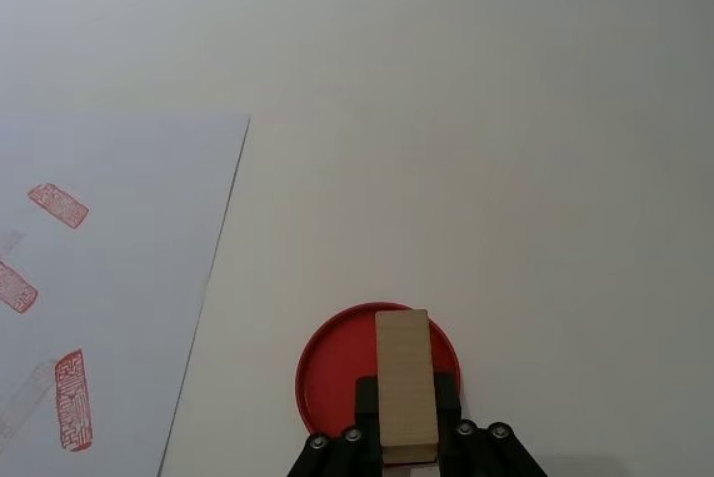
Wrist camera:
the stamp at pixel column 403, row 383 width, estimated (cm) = 1.8
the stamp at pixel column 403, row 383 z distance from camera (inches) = 6.1
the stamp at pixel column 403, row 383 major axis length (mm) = 48
